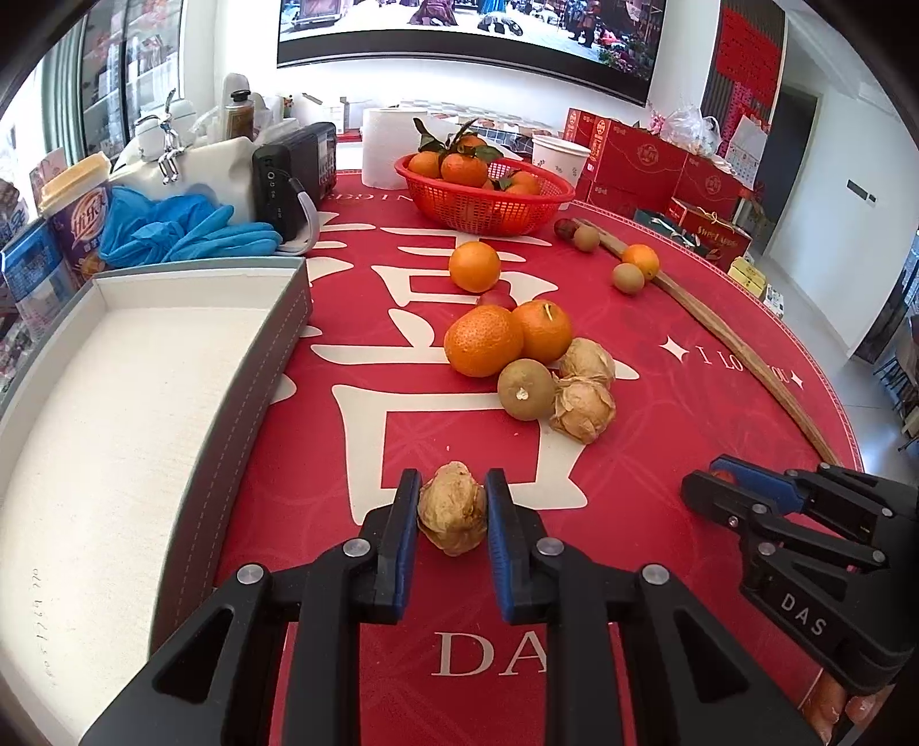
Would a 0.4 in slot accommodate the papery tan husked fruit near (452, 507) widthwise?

Nope.

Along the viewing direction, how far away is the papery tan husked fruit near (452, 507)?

Somewhere near 10.3 cm.

